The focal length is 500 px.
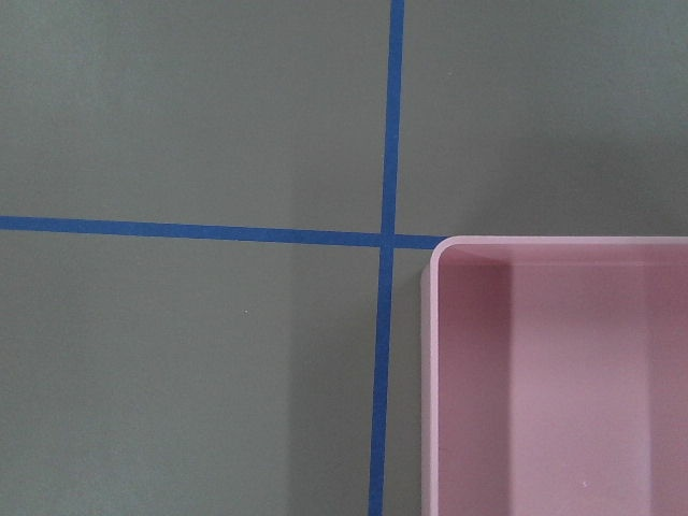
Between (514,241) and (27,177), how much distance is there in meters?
0.35

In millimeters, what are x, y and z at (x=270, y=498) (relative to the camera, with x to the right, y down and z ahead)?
(-53, 170, 358)

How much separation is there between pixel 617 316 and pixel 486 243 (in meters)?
0.16

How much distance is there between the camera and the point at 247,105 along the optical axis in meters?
0.37

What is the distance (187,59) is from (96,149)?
96 mm

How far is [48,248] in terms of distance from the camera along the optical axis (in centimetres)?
37.0

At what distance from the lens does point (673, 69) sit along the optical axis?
0.37 meters

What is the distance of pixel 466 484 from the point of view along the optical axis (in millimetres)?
354

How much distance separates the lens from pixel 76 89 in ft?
1.23

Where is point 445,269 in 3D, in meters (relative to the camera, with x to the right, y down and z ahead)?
(0.073, 0.006, 0.363)

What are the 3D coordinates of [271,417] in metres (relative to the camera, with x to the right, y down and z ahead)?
(-0.053, 0.113, 0.361)

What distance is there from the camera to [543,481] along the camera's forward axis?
35.3 centimetres

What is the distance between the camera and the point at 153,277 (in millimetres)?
368

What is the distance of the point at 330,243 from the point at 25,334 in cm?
23.5

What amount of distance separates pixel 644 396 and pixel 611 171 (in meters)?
0.16

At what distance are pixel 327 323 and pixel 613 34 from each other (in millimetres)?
303

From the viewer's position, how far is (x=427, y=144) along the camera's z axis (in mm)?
370

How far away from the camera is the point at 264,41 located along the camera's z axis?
376mm
